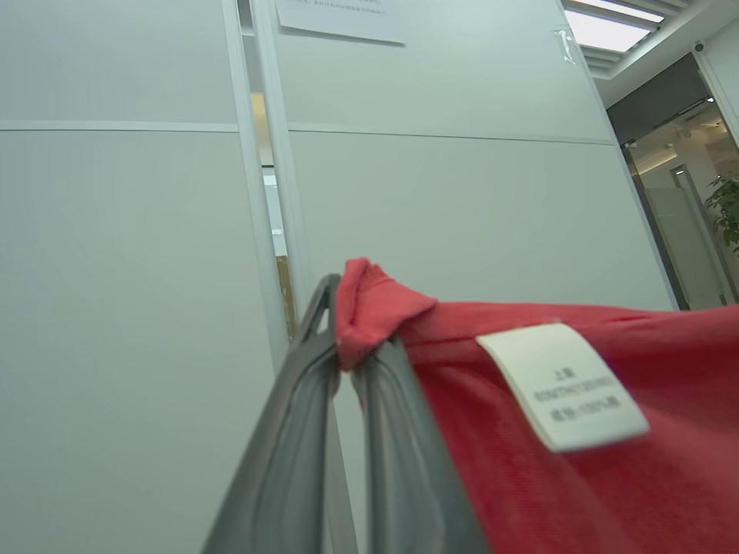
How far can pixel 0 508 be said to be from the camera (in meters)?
0.43

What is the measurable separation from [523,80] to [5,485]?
4.281 ft

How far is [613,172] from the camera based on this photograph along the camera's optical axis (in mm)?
1042

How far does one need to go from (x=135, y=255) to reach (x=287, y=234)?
249 millimetres

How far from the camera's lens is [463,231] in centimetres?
80.4

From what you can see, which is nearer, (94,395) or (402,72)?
(94,395)

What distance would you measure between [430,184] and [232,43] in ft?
1.65

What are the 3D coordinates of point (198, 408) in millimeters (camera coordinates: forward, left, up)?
(548, 256, -199)

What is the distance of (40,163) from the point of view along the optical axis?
0.54 metres

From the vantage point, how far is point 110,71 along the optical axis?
62.2 cm

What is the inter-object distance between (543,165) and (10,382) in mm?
1114

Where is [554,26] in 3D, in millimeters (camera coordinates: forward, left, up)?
(1074, -519, 705)

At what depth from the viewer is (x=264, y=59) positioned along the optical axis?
735 millimetres

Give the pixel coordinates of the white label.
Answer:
(560, 385)

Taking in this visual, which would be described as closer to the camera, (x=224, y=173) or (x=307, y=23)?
(x=224, y=173)

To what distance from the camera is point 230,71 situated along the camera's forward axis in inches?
28.09

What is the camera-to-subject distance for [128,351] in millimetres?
531

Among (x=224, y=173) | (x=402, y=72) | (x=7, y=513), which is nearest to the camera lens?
(x=7, y=513)
